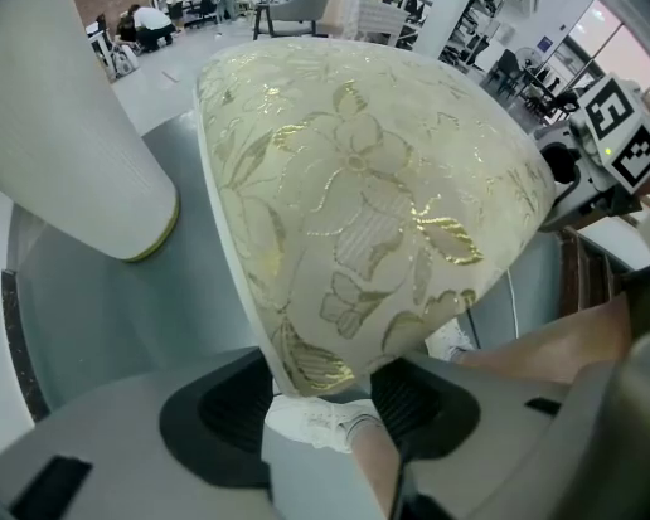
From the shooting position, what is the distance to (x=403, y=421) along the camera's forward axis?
6.3 centimetres

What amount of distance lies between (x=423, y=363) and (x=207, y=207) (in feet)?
1.96

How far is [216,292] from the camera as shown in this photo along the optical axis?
43.6 centimetres

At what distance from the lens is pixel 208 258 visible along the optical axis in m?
0.46

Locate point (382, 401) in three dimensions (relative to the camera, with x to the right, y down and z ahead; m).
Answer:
(0.028, 0.068, 0.077)

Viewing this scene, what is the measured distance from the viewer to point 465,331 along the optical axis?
500mm

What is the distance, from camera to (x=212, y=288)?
436 millimetres

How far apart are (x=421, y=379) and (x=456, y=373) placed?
0.01m

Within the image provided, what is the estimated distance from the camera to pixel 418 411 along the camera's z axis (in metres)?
0.06

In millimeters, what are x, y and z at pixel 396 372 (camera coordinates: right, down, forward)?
(30, 47, 70)

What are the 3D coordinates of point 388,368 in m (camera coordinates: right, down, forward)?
(0.028, 0.047, 0.074)

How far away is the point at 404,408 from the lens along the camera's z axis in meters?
0.06

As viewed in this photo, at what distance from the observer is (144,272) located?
1.312ft

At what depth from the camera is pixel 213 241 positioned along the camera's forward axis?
46.7cm

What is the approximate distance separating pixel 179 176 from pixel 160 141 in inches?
9.99
